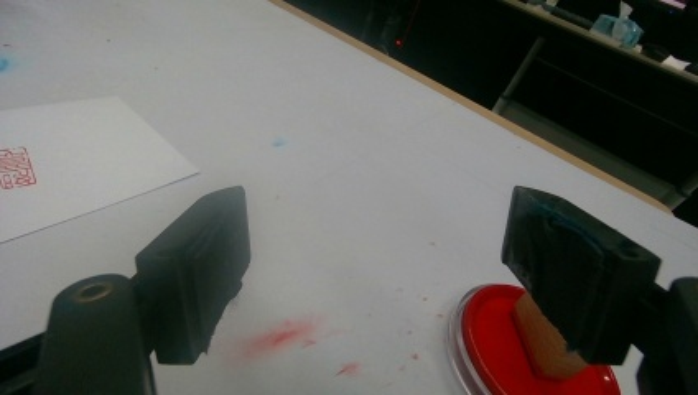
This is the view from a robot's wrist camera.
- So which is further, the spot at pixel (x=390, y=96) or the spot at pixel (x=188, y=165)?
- the spot at pixel (x=390, y=96)
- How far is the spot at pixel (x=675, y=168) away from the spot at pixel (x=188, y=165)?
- 71.6 inches
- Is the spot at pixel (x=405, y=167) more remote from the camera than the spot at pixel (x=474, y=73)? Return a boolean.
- false
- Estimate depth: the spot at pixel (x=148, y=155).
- 8.4 inches
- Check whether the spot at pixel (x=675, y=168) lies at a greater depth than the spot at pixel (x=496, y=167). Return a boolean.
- true
